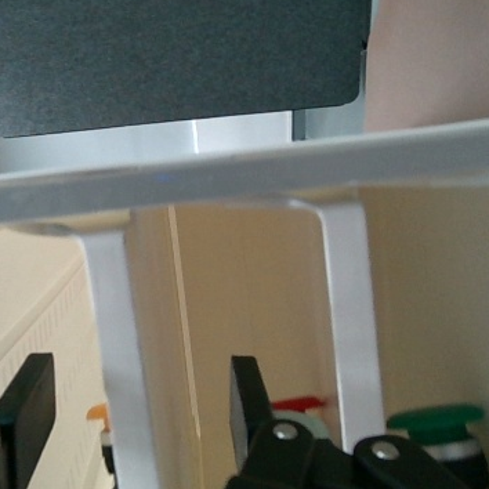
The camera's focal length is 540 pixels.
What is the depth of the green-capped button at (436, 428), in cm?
21.9
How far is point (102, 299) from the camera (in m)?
0.148
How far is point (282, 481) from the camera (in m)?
0.093
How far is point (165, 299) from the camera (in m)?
0.205
